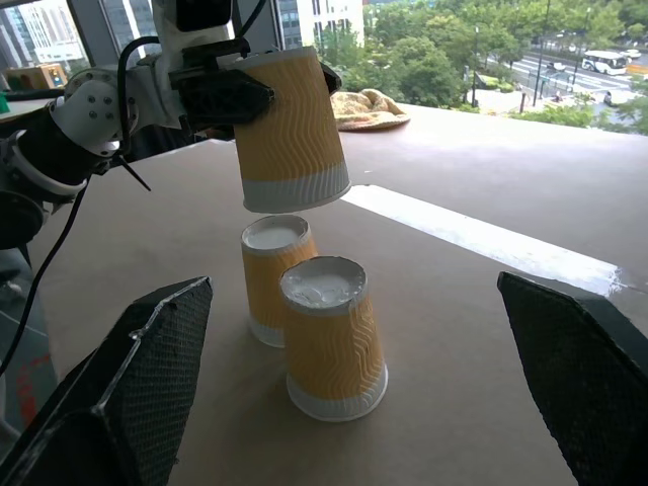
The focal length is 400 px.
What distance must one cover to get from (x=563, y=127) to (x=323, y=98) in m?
0.593

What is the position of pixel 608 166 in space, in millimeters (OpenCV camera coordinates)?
(379, -106, 513)

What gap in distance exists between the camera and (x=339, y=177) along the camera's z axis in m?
0.263

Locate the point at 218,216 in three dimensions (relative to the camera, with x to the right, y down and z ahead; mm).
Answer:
(-136, -40, 527)

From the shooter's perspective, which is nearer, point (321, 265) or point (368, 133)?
point (321, 265)

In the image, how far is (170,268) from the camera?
42.7cm

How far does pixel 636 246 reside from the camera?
36.3 centimetres

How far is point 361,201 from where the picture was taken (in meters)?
0.513

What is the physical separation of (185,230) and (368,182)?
0.841 feet

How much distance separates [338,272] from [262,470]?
0.124 meters

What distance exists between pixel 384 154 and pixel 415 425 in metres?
0.501

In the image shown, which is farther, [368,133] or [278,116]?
[368,133]

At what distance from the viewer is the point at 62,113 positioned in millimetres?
307

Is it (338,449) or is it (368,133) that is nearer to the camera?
(338,449)

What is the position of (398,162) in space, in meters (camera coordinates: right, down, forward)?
(0.123, -0.132, 0.620)

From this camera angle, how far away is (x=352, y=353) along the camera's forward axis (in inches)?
9.21

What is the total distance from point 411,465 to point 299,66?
0.240 meters

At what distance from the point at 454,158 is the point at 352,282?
443 mm

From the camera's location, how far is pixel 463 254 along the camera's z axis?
386 mm

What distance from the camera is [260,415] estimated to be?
259 millimetres

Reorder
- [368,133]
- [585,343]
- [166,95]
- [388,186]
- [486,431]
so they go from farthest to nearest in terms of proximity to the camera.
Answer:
[368,133] → [388,186] → [166,95] → [486,431] → [585,343]

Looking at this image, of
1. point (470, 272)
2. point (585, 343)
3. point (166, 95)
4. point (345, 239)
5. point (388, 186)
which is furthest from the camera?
point (388, 186)

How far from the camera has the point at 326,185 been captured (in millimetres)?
257
